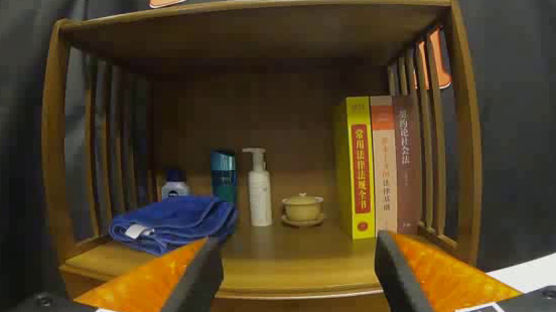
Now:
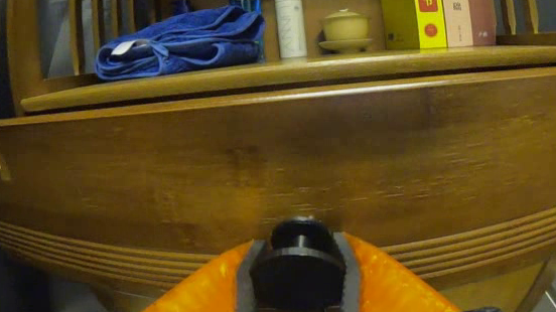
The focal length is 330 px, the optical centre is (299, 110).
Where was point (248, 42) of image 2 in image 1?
[224, 233]
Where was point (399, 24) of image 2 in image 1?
[345, 209]
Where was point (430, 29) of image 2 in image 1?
[362, 225]
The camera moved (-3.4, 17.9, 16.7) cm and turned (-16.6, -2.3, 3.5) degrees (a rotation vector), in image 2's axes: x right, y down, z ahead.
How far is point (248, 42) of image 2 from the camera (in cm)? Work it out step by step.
In image 1: (224, 233)
Lens distortion: too large to triangulate
Depth: about 39.1 cm
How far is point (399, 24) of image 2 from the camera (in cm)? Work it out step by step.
In image 1: (345, 209)
Lens distortion: too large to triangulate
Depth: about 46.4 cm
